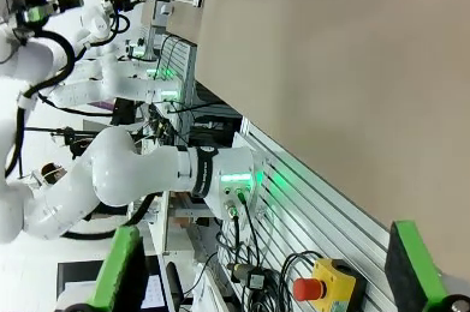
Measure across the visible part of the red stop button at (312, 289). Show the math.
Real span: about 5.2 cm
Opposite edges: (292, 289), (326, 289)
Apparent span = 326 - 292 = 34 px
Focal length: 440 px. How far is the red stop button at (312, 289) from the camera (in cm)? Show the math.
Distance = focal length * real span / apparent span = 440 * 5.2 / 34 = 67.3 cm
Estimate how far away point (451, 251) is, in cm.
33.1
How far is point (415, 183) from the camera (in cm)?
37.9
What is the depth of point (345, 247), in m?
0.719
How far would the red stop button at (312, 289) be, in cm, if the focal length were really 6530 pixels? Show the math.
Distance = focal length * real span / apparent span = 6530 * 5.2 / 34 = 998.7 cm
